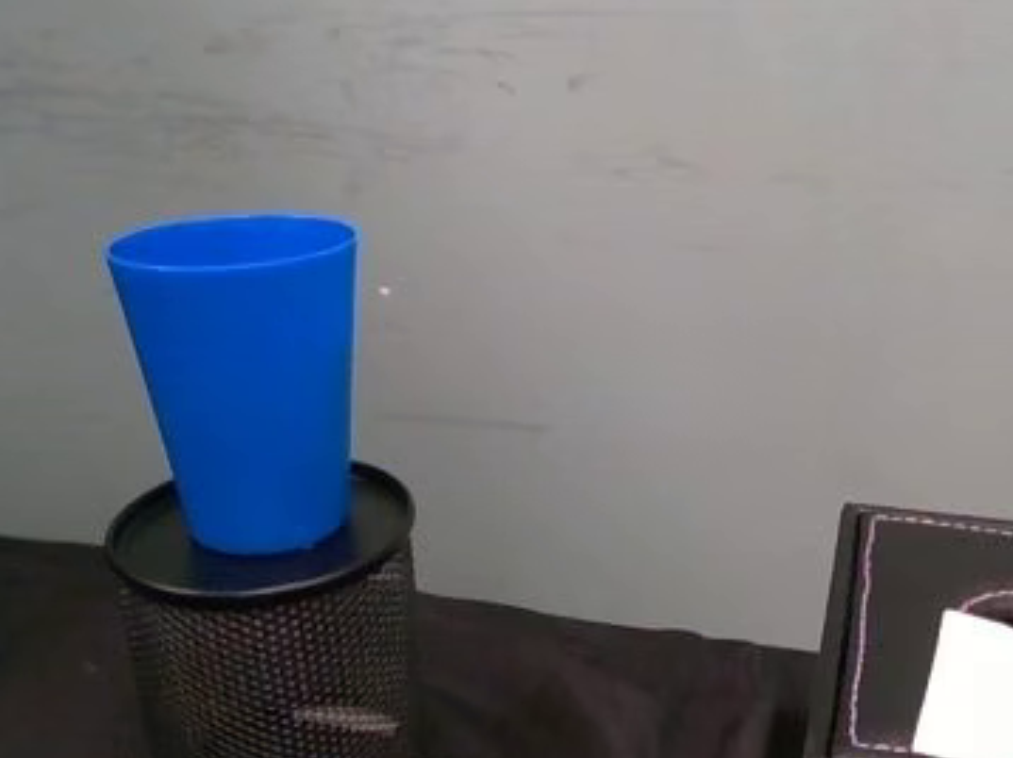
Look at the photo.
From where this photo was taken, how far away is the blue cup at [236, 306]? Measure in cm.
About 26.8 centimeters
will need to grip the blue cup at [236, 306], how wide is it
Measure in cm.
About 5.2 centimeters
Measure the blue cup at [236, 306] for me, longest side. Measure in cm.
About 9.7 centimeters
